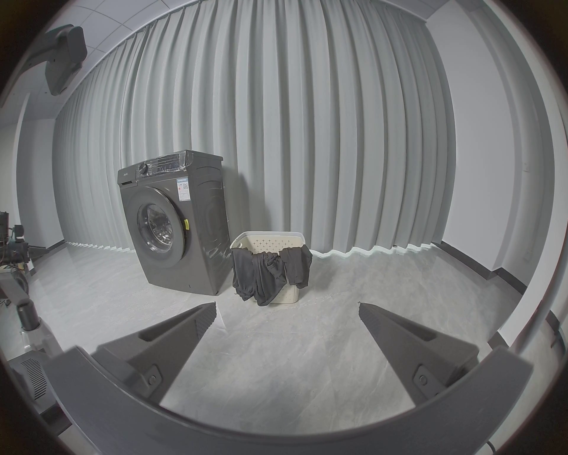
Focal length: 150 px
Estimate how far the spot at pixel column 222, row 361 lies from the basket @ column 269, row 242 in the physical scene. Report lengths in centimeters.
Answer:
~68.2 centimeters
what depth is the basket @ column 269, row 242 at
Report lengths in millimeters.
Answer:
~956 millimeters
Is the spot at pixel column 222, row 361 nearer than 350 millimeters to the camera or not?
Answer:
no
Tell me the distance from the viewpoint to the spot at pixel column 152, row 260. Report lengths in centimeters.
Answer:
~75.0 centimeters
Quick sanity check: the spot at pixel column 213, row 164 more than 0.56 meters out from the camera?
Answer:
yes
